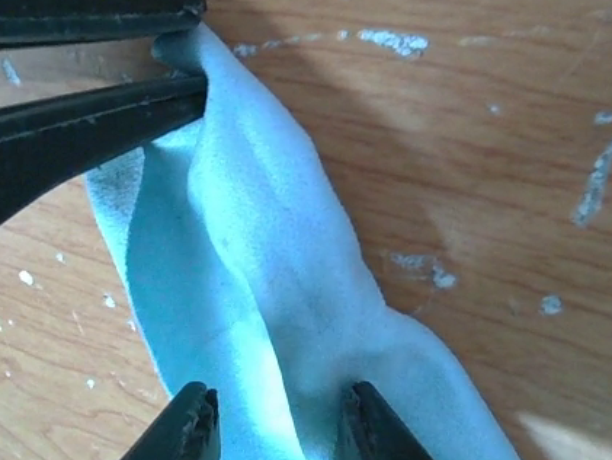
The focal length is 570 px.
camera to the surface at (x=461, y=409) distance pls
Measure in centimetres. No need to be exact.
The depth is 9 cm.
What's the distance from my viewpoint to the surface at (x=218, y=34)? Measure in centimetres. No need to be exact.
10 cm, roughly.
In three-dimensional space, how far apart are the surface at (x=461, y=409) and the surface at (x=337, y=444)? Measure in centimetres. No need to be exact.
That's roughly 2 cm.
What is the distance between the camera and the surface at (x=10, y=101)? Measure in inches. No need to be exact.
5 in.
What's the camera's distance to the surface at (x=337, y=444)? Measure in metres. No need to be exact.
It's 0.09 m away.
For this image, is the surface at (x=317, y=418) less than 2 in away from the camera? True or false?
False
